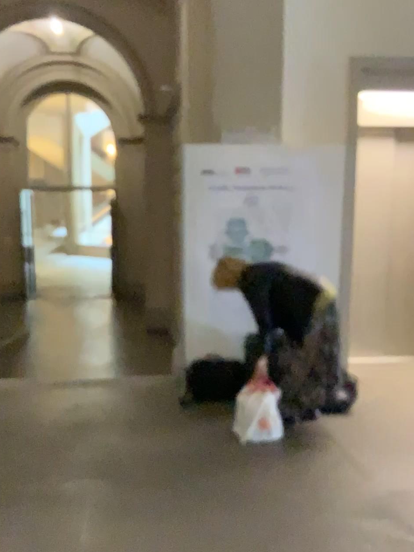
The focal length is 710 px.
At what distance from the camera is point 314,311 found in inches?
183

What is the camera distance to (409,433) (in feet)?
15.2

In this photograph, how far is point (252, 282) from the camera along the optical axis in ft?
15.7

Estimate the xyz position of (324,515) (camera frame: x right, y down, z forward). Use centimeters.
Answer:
(57, 116, 339)

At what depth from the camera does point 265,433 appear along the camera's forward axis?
4.45 meters

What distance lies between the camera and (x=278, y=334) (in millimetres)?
4723

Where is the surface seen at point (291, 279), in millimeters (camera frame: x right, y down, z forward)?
(559, 24, 4707)

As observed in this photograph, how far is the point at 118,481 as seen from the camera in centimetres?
379

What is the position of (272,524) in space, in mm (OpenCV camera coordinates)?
(308, 1174, 3281)

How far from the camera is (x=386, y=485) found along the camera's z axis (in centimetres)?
376

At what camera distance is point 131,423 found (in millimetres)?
4805

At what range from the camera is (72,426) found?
4699 millimetres
